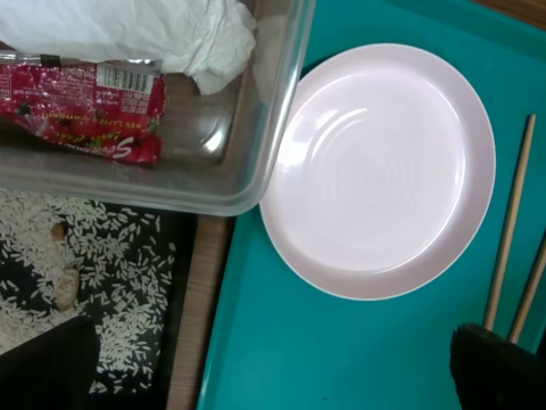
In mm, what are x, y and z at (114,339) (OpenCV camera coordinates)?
(-117, 99, 271)

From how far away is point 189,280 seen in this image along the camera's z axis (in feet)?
0.90

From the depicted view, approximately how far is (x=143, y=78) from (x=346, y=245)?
0.19m

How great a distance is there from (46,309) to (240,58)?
21.5cm

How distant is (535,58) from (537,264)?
0.595 feet

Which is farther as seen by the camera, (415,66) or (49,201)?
(415,66)

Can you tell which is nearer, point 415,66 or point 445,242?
point 415,66

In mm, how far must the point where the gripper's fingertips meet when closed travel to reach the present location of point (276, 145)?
100

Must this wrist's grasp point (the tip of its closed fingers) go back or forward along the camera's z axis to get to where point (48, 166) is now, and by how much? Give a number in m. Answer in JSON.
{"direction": "forward", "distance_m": 0.081}

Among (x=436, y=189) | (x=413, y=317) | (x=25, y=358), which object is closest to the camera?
(x=25, y=358)

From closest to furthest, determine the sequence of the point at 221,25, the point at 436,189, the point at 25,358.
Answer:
the point at 25,358, the point at 221,25, the point at 436,189

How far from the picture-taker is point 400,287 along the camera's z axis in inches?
11.51

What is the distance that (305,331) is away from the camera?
302mm

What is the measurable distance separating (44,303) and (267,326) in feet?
0.53

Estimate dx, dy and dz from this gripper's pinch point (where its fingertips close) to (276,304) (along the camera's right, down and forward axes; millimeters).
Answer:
(3, 45, 198)

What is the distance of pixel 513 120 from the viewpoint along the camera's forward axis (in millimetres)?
305

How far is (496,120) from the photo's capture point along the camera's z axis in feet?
0.99

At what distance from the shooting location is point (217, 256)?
0.28 m

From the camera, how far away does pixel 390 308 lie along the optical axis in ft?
1.03

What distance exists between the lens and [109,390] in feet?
0.91

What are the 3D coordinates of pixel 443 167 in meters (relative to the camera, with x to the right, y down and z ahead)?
(0.136, -0.030, 0.294)

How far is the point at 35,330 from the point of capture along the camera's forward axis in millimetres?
257

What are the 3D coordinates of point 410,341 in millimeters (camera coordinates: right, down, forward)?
(122, 121, 325)

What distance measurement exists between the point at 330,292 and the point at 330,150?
0.11 m

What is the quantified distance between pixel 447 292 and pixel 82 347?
0.31 metres

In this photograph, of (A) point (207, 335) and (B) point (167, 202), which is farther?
(A) point (207, 335)

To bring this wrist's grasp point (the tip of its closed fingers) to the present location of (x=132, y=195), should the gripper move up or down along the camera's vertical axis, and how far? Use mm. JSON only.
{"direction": "up", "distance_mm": 38}
